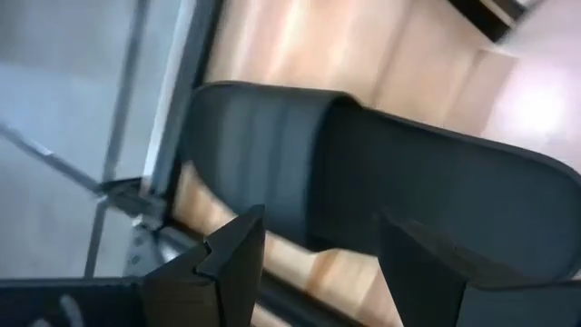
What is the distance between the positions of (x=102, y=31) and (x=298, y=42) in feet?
5.671

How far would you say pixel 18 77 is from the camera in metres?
1.794

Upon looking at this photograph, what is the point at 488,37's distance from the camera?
0.174 metres

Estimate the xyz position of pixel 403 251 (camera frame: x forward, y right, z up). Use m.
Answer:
(0.082, 0.031, -0.024)

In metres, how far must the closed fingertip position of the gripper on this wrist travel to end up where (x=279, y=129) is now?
0.071

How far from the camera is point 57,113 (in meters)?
1.694

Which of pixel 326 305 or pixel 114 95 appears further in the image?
pixel 114 95

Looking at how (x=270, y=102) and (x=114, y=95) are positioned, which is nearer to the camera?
(x=270, y=102)

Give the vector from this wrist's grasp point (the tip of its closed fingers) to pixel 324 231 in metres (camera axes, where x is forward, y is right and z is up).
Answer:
(0.084, 0.011, -0.023)

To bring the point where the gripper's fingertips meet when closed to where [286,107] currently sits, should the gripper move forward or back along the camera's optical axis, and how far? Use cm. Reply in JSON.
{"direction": "forward", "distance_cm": 5.9}

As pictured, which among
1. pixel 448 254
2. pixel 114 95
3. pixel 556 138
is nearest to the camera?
pixel 448 254

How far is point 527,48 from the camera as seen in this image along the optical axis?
6.64 inches

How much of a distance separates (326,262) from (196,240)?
11.4 cm

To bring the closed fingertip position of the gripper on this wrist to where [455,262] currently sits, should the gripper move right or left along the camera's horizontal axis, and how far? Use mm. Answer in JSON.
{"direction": "right", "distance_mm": 26}

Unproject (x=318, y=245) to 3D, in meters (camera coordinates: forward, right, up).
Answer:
(0.183, 0.016, -0.049)

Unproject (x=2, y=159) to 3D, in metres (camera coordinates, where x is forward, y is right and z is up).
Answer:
(1.952, -1.948, 0.048)

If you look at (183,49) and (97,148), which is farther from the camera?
(97,148)

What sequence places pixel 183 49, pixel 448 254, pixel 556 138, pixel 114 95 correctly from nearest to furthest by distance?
pixel 448 254 < pixel 556 138 < pixel 183 49 < pixel 114 95

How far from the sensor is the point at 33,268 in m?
1.950

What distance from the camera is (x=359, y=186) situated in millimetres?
184

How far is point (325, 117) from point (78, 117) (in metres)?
1.930

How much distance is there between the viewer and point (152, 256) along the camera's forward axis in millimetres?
266

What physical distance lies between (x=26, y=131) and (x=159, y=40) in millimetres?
1201

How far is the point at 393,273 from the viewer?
3.46 inches

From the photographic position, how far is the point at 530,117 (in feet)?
0.563

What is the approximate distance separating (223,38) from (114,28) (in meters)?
1.593

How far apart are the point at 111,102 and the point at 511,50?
5.731 ft
